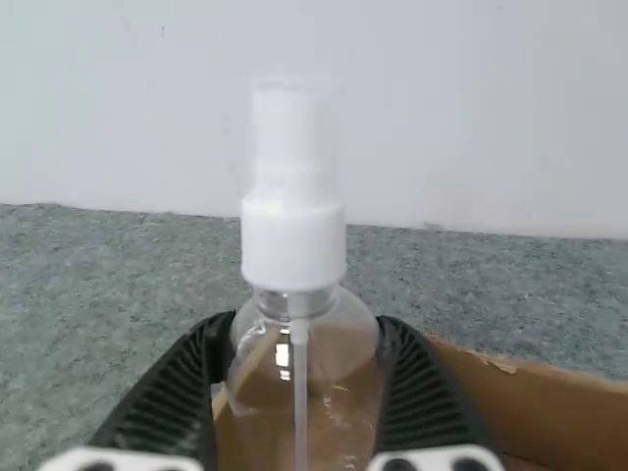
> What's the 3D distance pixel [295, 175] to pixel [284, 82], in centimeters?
Around 29.1 centimeters.
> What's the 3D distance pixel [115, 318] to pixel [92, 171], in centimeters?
Around 17.1 centimeters.
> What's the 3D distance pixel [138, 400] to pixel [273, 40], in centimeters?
Around 32.9 centimeters.
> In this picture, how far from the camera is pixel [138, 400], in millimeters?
Around 88 millimeters.
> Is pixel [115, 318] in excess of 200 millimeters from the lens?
Yes.
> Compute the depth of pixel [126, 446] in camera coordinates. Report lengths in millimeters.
Around 79 millimeters.
